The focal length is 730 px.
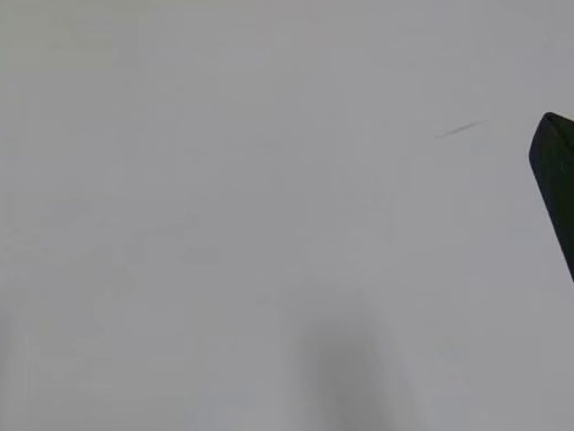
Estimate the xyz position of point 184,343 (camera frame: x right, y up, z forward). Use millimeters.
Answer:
(-30, -36, 206)

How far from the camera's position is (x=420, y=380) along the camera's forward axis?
205 millimetres

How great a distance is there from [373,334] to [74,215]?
0.333 feet

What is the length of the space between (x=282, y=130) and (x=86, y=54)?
92 mm

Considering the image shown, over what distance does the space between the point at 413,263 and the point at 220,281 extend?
0.059 meters

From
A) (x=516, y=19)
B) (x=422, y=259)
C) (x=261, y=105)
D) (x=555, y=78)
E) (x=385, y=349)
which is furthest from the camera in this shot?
(x=516, y=19)

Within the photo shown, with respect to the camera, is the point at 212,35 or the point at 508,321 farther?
the point at 212,35

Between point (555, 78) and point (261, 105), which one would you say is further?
point (555, 78)

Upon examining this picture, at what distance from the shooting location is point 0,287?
0.213 meters

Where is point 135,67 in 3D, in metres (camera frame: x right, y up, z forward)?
(-0.061, 0.060, 0.286)

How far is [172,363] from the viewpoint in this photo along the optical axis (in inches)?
7.93

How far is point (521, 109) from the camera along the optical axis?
0.934 ft

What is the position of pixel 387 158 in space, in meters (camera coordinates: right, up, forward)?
(0.034, 0.020, 0.262)

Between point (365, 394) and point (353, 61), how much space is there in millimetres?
148

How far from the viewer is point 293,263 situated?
0.228m

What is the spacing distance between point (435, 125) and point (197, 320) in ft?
0.395

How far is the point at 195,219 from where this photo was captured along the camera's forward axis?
23.6 centimetres

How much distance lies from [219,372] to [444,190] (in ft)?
0.334

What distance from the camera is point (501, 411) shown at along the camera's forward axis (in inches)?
7.90

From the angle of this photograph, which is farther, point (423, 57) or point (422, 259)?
point (423, 57)

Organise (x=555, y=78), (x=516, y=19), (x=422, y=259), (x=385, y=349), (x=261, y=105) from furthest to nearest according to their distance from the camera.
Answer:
(x=516, y=19) > (x=555, y=78) > (x=261, y=105) > (x=422, y=259) > (x=385, y=349)

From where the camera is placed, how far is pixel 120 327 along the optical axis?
0.208m

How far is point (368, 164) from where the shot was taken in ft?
0.849
